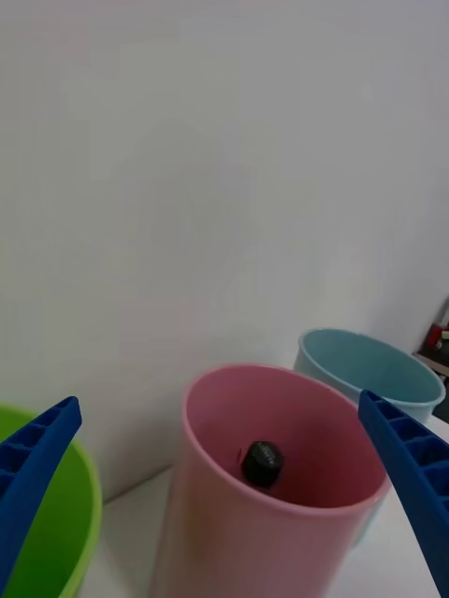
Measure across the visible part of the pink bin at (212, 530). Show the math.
True span ≈ 13.9 cm
Edges: (174, 475), (370, 510)
Span in pixels = √((370 - 174)² + (510 - 475)²) = 199 px
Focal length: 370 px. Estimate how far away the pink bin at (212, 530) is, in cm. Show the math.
Depth = focal length · true span / span in pixels = 370 · 13.9 / 199 = 25.8 cm
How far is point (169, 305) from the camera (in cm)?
37.3
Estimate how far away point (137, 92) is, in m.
0.267
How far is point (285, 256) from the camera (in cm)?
48.5
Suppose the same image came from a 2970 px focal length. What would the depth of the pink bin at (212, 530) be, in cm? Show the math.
Depth = focal length · true span / span in pixels = 2970 · 13.9 / 199 = 207.5 cm
